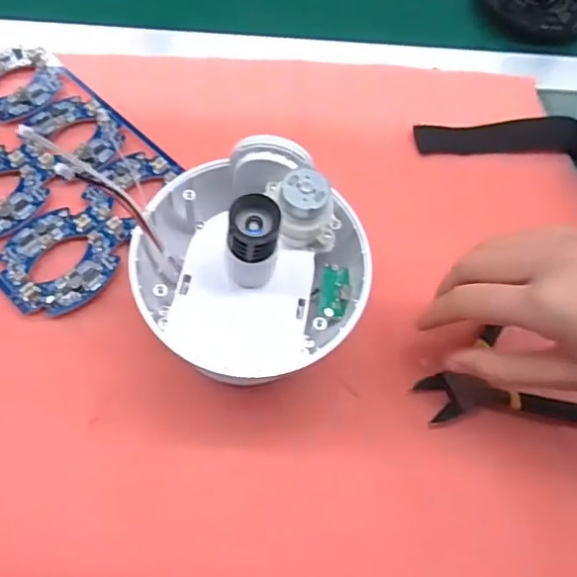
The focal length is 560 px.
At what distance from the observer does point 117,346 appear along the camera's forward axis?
0.322 metres

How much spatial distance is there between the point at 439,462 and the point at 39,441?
21.9 cm

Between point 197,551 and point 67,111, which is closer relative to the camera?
point 197,551

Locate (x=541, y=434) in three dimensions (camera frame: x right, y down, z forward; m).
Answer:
(0.143, 0.082, 0.339)

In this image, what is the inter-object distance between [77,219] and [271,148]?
0.144m

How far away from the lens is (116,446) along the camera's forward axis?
0.302 meters

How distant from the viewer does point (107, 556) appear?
28.7cm

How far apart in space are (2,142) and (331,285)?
24.8 centimetres

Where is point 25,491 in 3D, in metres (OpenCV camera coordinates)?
(-0.139, 0.106, 0.291)

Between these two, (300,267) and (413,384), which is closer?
(300,267)

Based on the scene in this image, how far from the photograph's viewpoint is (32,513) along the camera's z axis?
0.289m

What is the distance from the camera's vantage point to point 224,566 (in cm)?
29.6

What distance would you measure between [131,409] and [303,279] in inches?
4.76

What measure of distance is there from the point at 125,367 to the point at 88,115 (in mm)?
188

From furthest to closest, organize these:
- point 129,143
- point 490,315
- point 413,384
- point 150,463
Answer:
point 129,143 → point 413,384 → point 150,463 → point 490,315

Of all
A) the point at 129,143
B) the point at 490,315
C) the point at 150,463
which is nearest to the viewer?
the point at 490,315

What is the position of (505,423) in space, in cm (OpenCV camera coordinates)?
(12.2, 7.6, 33.6)

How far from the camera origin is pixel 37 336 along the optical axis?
12.59 inches

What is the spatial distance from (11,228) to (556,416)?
34.8cm

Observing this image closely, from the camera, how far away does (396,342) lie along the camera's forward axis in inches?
13.77

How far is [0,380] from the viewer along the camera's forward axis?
30.6cm

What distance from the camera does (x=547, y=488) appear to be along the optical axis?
0.330 m

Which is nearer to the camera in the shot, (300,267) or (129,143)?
(300,267)
